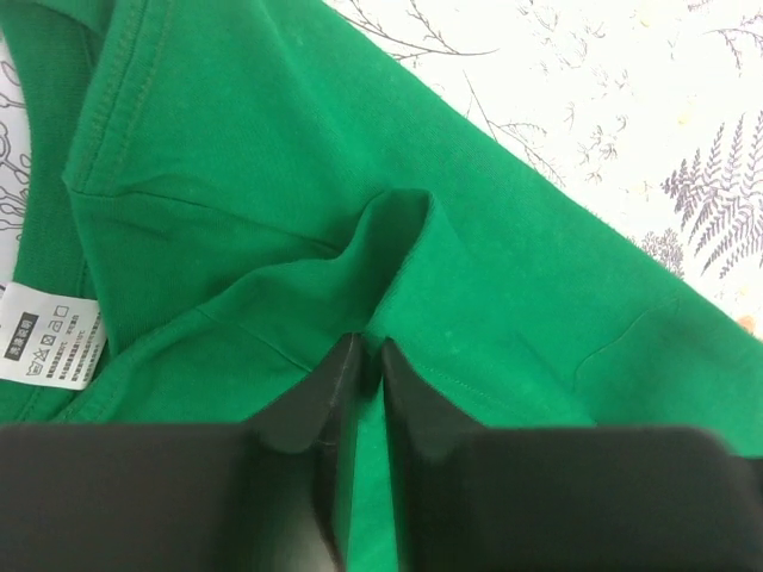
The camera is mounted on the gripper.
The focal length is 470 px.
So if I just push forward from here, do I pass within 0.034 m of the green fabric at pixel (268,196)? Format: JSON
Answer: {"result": false}
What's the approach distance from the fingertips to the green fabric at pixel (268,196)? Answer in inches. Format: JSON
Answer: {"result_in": 1.4}
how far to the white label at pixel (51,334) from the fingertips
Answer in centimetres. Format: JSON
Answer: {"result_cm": 9.2}
